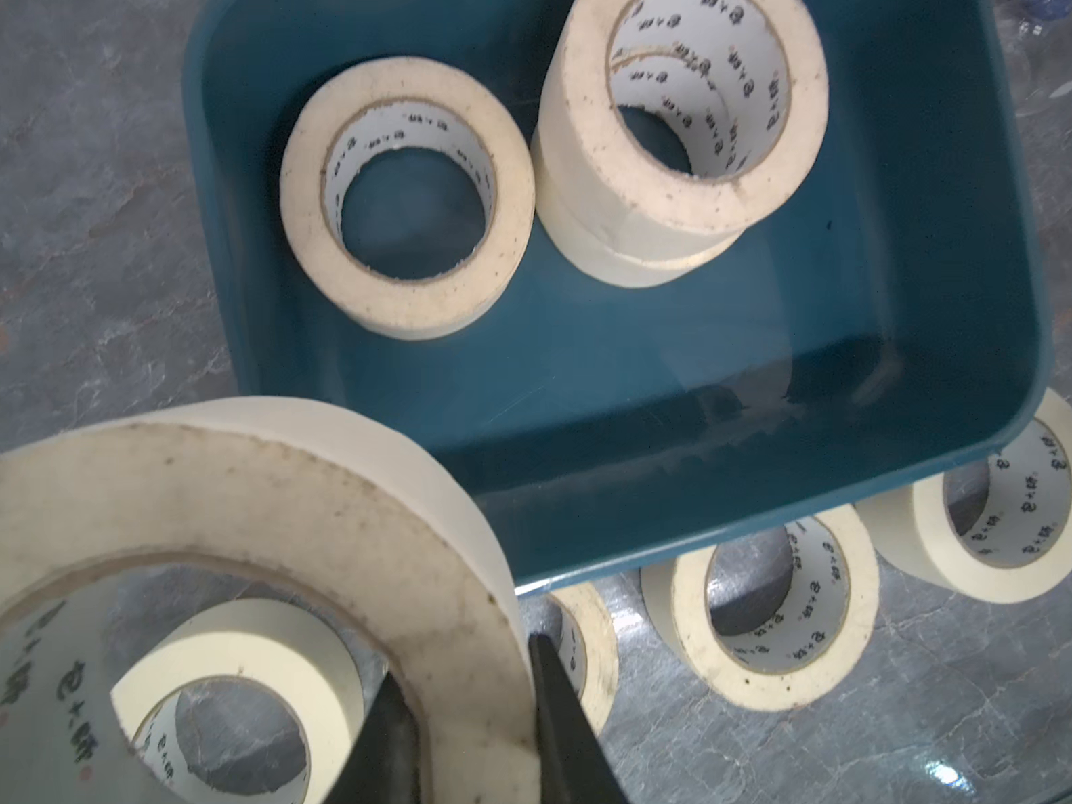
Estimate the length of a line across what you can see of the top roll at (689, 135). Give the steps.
Physical size ≈ 11.8 cm
Opposite edges: (537, 135), (823, 135)
Apparent size = 823 − 537 = 286 px
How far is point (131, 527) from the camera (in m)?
0.065
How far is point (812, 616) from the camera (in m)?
0.249
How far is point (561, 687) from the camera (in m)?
0.076
